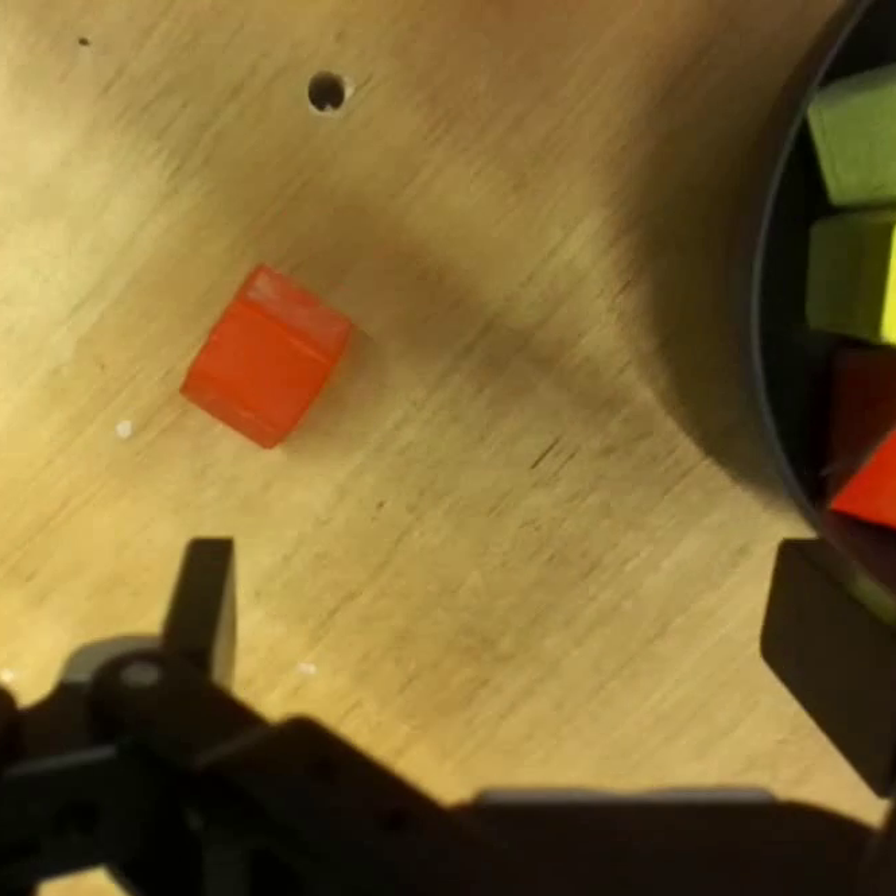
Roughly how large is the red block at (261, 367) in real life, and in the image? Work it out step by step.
Real size: about 3.7 cm
Endpoints: (225, 422), (310, 294)
Size in pixels = sqrt((310 - 225)^2 + (422 - 294)^2) = 154 px
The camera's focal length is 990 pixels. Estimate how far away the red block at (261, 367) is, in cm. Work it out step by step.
Distance = focal length * real size / size in pixels = 990 * 3.7 / 154 = 23.8 cm
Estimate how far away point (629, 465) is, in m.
0.277
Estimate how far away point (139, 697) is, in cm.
10.9
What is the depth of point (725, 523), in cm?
28.2
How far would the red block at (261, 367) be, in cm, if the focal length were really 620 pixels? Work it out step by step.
Distance = focal length * real size / size in pixels = 620 * 3.7 / 154 = 14.9 cm
